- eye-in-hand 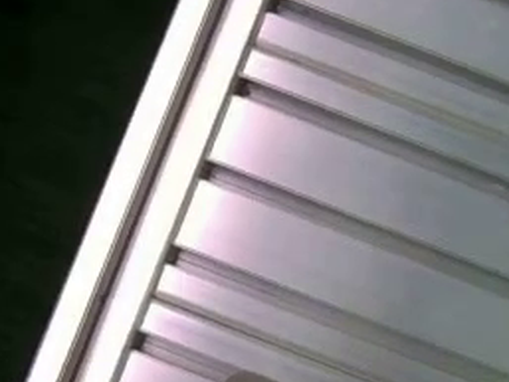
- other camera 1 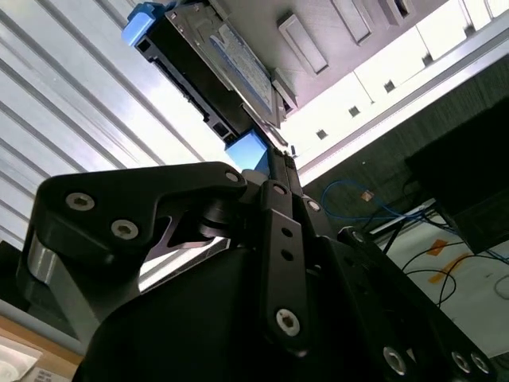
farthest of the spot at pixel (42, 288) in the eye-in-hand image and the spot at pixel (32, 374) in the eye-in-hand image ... the spot at pixel (42, 288) in the eye-in-hand image
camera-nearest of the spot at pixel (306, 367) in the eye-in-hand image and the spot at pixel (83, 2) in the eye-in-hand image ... the spot at pixel (306, 367) in the eye-in-hand image
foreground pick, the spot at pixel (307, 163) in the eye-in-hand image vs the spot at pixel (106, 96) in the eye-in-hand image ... the spot at pixel (307, 163) in the eye-in-hand image
